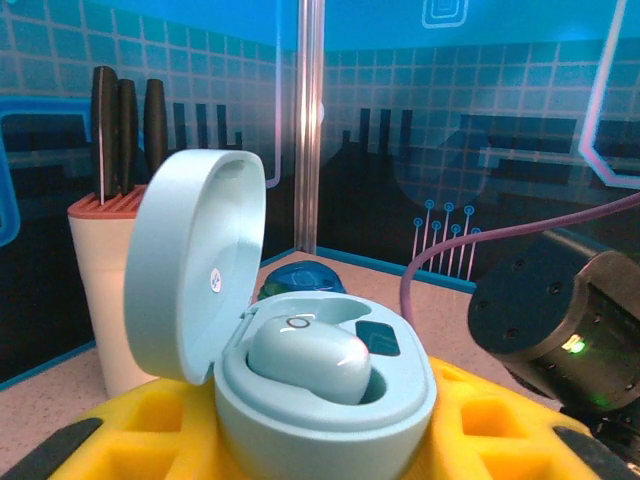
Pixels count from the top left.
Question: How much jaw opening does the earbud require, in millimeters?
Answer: 12 mm.

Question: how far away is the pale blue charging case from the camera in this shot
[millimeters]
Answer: 78 mm.

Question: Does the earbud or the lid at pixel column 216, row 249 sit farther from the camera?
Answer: The lid.

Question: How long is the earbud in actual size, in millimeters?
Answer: 22 mm.

